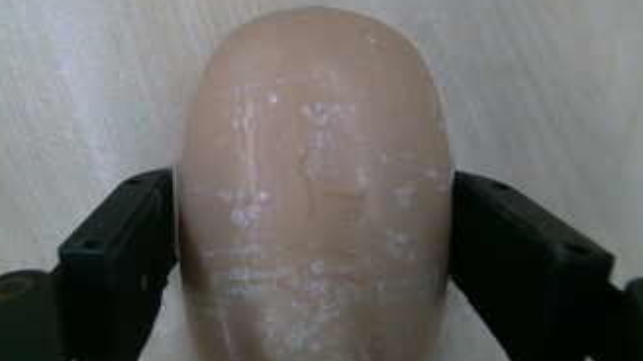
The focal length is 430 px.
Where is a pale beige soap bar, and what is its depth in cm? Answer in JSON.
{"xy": [316, 171], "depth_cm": 7.1}
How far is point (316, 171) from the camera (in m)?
0.071
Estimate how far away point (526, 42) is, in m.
0.108
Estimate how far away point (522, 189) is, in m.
0.109
